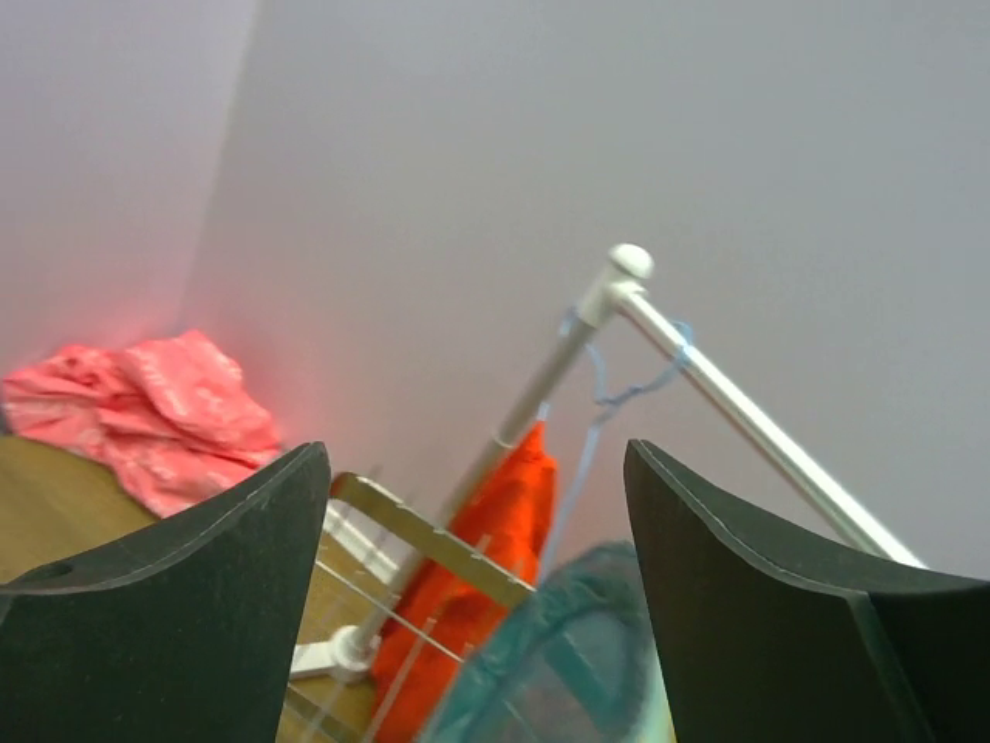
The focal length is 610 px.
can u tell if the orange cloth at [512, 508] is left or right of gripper right
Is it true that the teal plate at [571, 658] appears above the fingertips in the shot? no
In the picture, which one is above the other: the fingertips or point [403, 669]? the fingertips
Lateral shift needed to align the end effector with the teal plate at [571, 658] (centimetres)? right: 4.6 cm
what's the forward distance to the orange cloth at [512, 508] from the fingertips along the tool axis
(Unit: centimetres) around 17.5 cm
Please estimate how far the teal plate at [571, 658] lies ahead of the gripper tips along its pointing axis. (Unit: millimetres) around 13 mm
